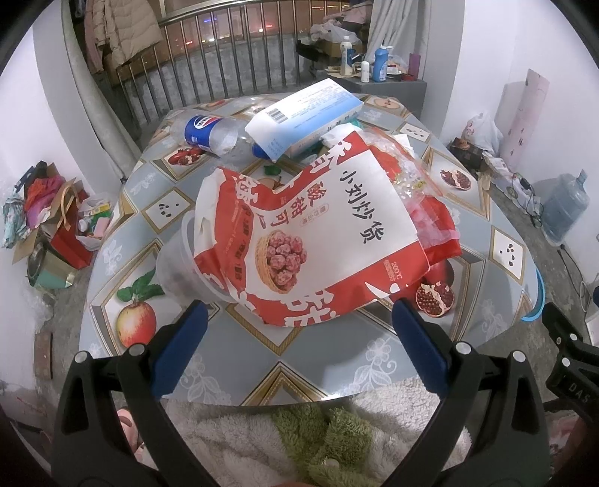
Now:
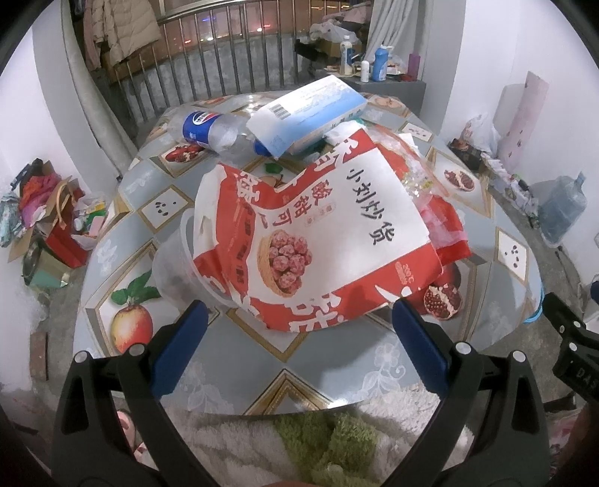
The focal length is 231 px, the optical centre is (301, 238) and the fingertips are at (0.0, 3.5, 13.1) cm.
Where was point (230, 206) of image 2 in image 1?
[229, 208]
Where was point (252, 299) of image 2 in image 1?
[249, 295]
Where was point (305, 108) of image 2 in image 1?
[302, 112]
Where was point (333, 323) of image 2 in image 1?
[326, 318]
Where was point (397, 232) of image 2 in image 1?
[386, 231]
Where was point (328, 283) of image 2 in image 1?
[321, 280]
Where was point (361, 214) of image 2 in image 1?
[352, 214]
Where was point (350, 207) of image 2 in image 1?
[343, 207]
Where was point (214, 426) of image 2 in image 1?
[214, 420]
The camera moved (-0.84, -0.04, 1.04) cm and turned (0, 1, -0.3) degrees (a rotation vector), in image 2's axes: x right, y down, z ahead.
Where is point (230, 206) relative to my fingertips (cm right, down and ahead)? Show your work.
Same point in image 1: (229, 208)
Lens distortion: small
Without the rotation = (229, 208) rotated by (0, -1, 0.3) degrees = (225, 207)
Disparity in x = 225 - 230 = -5 px, too small to triangulate
Depth by eye ≈ 19.4 cm
Right of the camera ≈ -6.2 cm
Down from the camera ≈ -2.7 cm
From the fingertips = (right, down, depth) - fingertips = (-6.2, -2.7, 19.4) - (0.0, 3.5, 13.1) = (-6.2, -6.2, 6.3) cm
Would closing now pinch that exact spot? no
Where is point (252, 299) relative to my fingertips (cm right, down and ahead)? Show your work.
Same point in image 1: (249, 295)
Lens distortion: small
Without the rotation = (249, 295) rotated by (0, -1, 0.3) degrees = (244, 295)
Disparity in x = 244 - 252 = -8 px, too small to triangulate
Depth by eye ≈ 16.2 cm
Right of the camera ≈ -3.6 cm
Down from the camera ≈ 4.5 cm
From the fingertips = (right, down, depth) - fingertips = (-3.6, 4.5, 16.2) - (0.0, 3.5, 13.1) = (-3.6, 1.0, 3.1) cm
Would closing now pinch that exact spot? no
